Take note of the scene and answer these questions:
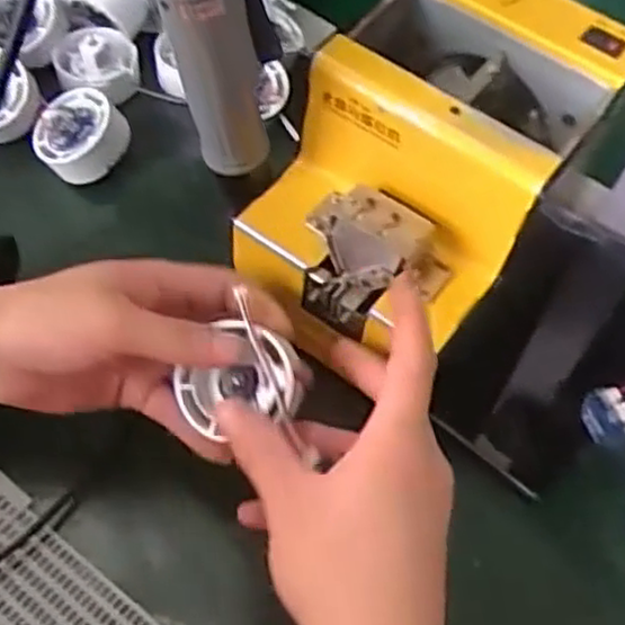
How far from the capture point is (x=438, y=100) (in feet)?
1.236

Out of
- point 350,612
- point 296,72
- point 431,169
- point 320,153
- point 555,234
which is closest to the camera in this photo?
point 350,612

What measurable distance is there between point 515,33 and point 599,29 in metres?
0.041

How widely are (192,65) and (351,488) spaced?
0.613 feet

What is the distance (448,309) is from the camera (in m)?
0.395

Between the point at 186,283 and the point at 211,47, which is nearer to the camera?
the point at 211,47

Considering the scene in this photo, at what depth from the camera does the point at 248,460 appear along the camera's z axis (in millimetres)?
331

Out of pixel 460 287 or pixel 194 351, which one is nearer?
pixel 194 351

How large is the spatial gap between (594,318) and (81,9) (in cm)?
41.4

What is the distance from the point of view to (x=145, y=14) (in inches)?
23.17

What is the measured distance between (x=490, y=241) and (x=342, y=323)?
0.266 ft

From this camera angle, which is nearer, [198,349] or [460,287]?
[198,349]

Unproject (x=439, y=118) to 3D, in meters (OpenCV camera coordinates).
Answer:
(0.057, -0.087, 0.375)

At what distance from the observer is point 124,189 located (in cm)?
52.1

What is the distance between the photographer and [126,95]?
0.567 metres

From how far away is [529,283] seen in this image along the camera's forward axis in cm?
57.7

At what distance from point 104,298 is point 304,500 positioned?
12.2 centimetres

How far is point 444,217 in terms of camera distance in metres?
0.401

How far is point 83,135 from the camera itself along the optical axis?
0.504 m

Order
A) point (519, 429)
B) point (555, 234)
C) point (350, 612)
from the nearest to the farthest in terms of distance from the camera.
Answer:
1. point (350, 612)
2. point (555, 234)
3. point (519, 429)

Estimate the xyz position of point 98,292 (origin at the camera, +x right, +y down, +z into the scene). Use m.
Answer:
(-0.092, -0.009, 0.355)

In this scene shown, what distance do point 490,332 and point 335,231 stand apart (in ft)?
0.882

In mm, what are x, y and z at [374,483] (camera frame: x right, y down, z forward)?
(24, 66, 317)
